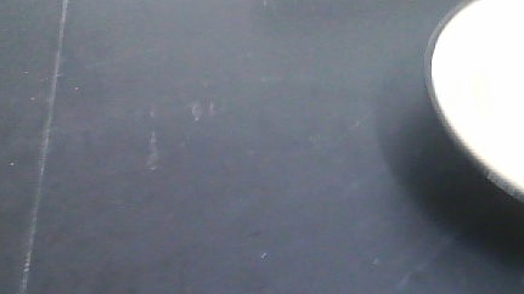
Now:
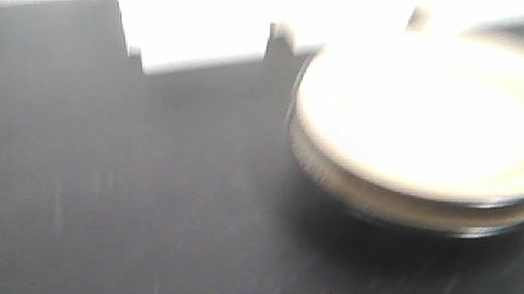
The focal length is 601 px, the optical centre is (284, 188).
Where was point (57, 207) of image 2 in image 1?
[151, 135]
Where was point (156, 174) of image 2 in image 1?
[264, 104]
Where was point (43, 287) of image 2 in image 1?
[135, 235]
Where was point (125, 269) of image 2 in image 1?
[228, 223]
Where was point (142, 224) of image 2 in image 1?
[248, 167]
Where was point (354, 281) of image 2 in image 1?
[502, 276]
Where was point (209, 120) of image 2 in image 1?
[327, 40]
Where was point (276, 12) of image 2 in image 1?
out of view
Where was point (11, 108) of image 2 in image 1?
[101, 3]
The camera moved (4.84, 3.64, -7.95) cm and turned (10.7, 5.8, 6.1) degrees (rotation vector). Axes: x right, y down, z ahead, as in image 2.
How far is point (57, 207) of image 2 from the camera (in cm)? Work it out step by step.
Same point in image 1: (151, 135)
Lens distortion: small
With the camera's turn undone = (151, 135) rotated by (-10.7, -5.8, -6.1) degrees = (86, 266)
Parallax in y = 266 - 207 = 59 px
Pixels from centre = 266 - 188 = 78 px
Depth = (focal length · move down - pixels from centre · move ahead) / parallax = (601 · 3.64 - 78 · (-7.95)) / 59 = (2187.64 - (-620.1)) / 59 = 2807.74 / 59 = 47.6 cm
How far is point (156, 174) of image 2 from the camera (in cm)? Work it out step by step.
Same point in image 1: (264, 104)
Lens distortion: small
With the camera's turn undone = (264, 104) rotated by (-10.7, -5.8, -6.1) degrees = (200, 222)
Parallax in y = 222 - 174 = 48 px
Pixels from centre = 222 - 188 = 34 px
Depth = (focal length · move down - pixels from centre · move ahead) / parallax = (601 · 3.64 - 34 · (-7.95)) / 48 = (2187.64 - (-270.3)) / 48 = 2457.94 / 48 = 51.2 cm
